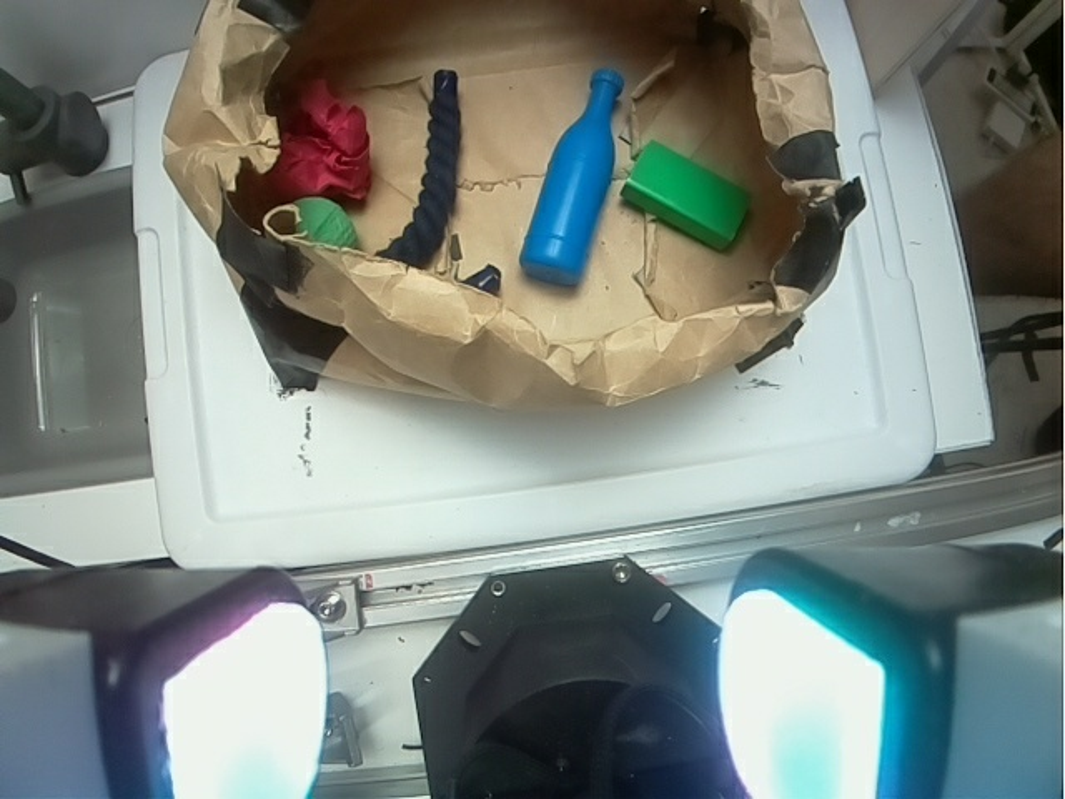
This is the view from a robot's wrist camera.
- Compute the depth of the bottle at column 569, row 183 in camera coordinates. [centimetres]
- 26.7 cm
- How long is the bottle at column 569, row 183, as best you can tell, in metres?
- 0.114 m
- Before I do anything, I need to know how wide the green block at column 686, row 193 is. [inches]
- 1.3 in
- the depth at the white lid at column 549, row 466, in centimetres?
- 27.9 cm
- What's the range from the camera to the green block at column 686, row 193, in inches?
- 10.7 in
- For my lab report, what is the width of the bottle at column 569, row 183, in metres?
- 0.032 m
